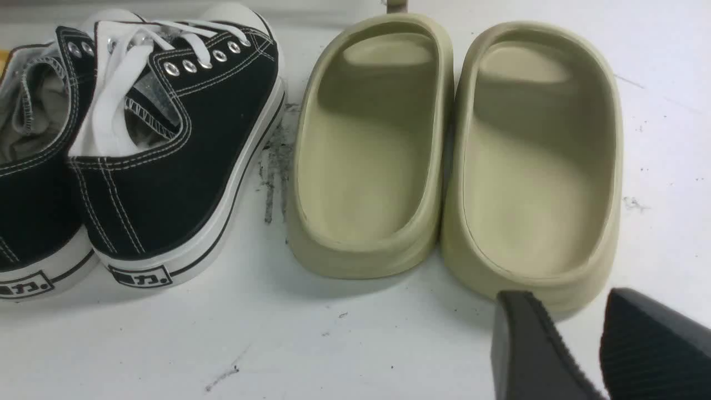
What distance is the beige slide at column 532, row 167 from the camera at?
30.5 centimetres
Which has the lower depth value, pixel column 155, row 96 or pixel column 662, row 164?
pixel column 155, row 96
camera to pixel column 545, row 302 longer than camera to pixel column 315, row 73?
no
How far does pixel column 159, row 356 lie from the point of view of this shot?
24.8 centimetres
